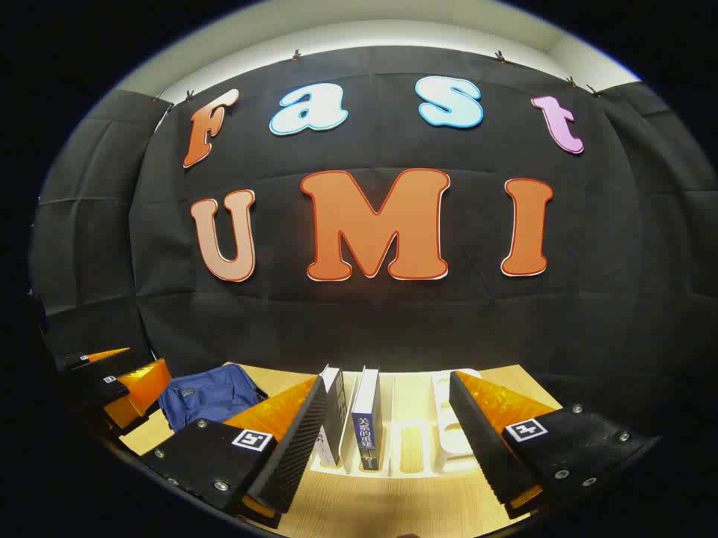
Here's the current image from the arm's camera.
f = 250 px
In this picture, how far from the camera is the white bookshelf at [420, 448]? -> about 37.0 cm
How far from the spot at [364, 433] is the white bookshelf at [420, 448]? -> about 22.8 cm
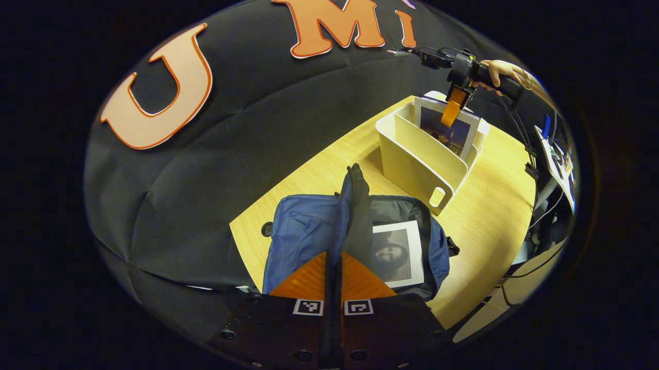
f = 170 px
In this picture, how far from the camera is the spot at [335, 99]? -> about 45.1 cm
How far from the spot at [394, 160] is the spot at [396, 145]? -> about 5.9 cm
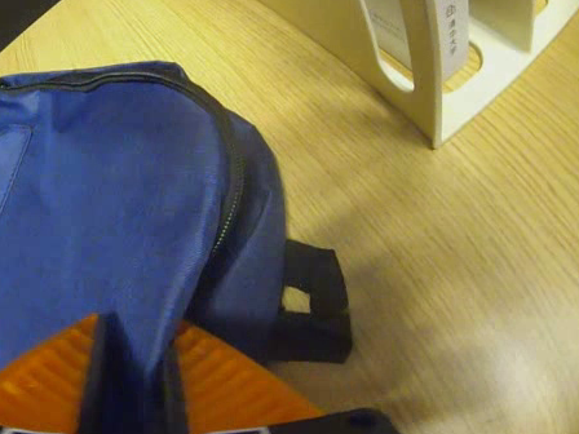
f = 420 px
In this picture, how far from the camera is the blue schoolbag at [21, 218]? -> about 16.6 cm
How far from the blue schoolbag at [21, 218] is the spot at [356, 173]? -> about 17.2 cm
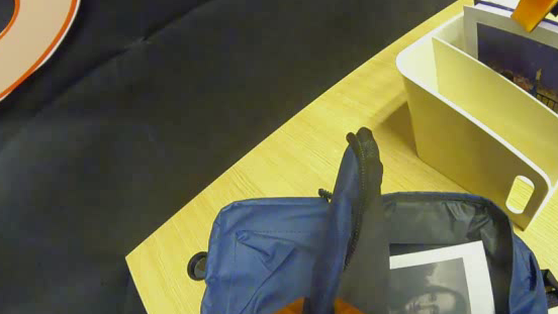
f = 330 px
In this picture, how far from the camera is the spot at [406, 144]? -> about 50.5 cm
How far from the spot at [275, 76] is the spot at [301, 74]? -> about 5.9 cm
